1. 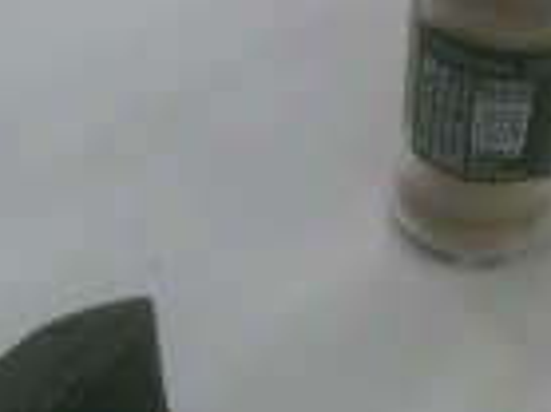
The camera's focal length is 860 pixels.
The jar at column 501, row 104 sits 16.8 centimetres from the camera.
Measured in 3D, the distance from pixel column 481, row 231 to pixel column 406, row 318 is 2.6 centimetres.
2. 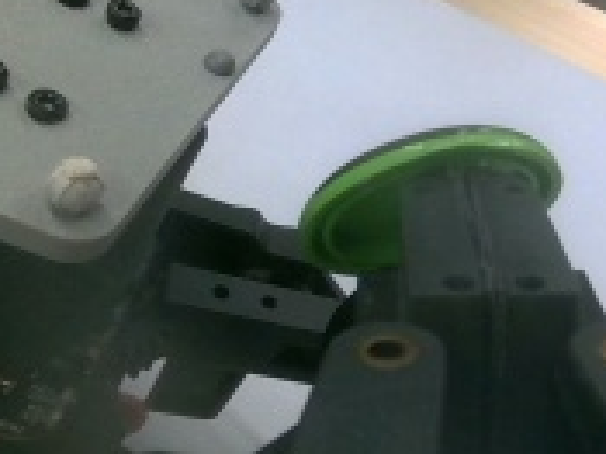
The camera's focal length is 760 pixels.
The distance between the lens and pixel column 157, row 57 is 9.7 centimetres.
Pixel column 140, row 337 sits 14.2 centimetres from the camera.
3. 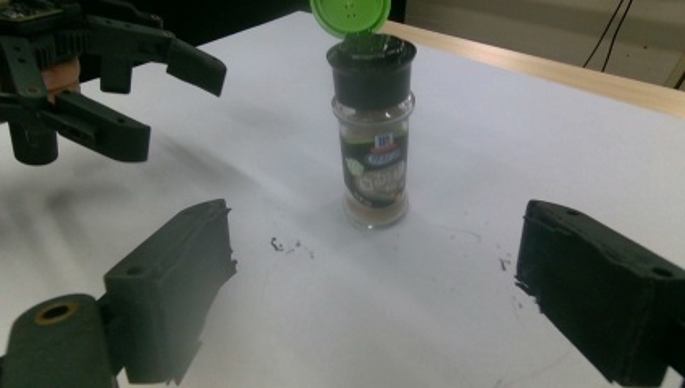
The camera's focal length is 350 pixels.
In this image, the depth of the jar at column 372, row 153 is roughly 18.0 centimetres.
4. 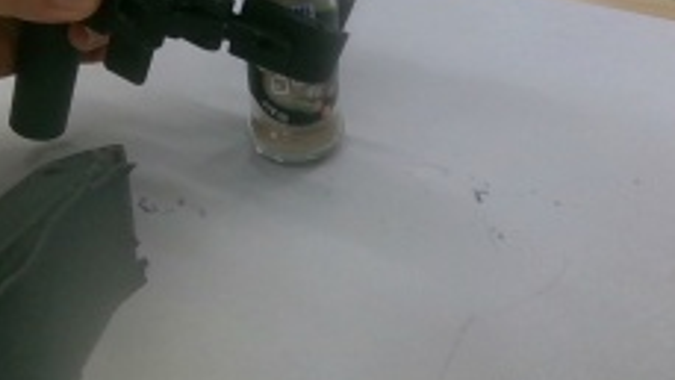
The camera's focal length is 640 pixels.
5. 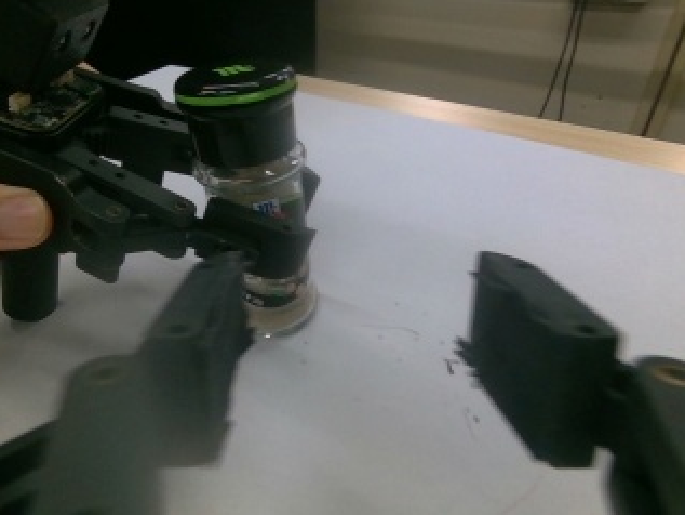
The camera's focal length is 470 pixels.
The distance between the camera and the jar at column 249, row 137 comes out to 15.5 centimetres.
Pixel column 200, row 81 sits 15.4 centimetres from the camera.
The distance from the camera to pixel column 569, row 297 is 8.5 centimetres.
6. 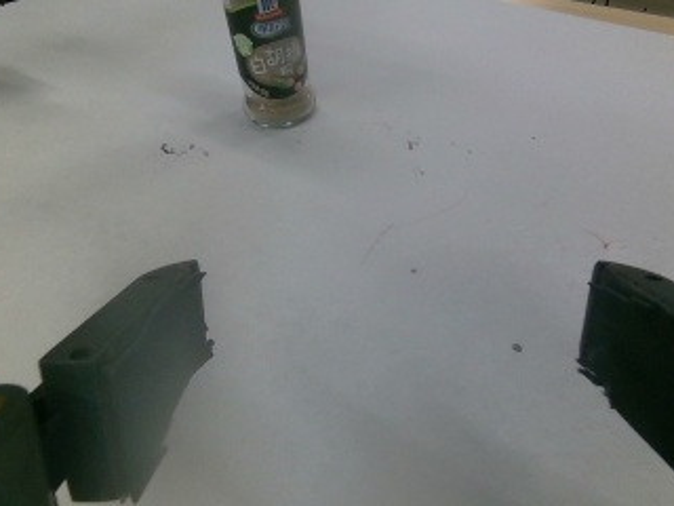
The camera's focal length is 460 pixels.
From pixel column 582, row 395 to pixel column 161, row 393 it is 12.0 centimetres.
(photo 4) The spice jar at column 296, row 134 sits 26.0 centimetres from the camera.
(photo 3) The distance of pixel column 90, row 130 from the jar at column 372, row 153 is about 12.9 centimetres.
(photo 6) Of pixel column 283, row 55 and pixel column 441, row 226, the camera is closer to pixel column 441, row 226.
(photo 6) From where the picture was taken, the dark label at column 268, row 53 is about 22.7 centimetres away.
